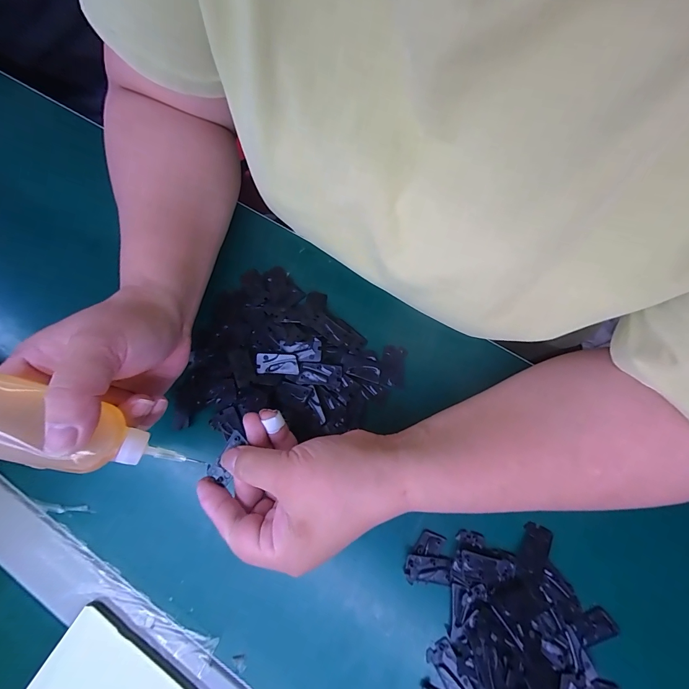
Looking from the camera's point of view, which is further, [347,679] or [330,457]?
[347,679]

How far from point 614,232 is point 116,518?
0.356 meters

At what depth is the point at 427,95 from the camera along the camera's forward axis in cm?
15.6

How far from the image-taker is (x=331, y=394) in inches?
11.06

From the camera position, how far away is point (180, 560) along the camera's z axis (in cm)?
25.7

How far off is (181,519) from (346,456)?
0.520 ft

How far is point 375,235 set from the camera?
0.221 meters

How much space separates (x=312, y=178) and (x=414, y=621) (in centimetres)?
30.5

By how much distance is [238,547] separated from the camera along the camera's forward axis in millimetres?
206

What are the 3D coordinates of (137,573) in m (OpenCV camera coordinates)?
(-0.151, 0.167, 0.255)

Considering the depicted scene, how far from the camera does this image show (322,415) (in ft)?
0.891

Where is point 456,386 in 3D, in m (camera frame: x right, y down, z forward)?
(0.089, 0.033, 0.278)

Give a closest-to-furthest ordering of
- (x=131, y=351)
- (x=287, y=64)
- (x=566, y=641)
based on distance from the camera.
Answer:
(x=287, y=64), (x=131, y=351), (x=566, y=641)

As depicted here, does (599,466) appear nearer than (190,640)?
Yes

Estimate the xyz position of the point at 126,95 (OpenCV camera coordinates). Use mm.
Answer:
(-170, -193, 271)

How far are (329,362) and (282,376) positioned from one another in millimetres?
40

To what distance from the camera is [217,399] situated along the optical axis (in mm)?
283

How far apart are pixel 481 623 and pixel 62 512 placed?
1.028 ft

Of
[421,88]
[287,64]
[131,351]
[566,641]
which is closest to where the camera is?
[421,88]

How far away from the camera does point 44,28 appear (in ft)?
1.502

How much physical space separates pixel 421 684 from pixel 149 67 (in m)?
0.457

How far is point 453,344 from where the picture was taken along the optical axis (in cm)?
28.8

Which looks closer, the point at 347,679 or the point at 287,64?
the point at 287,64
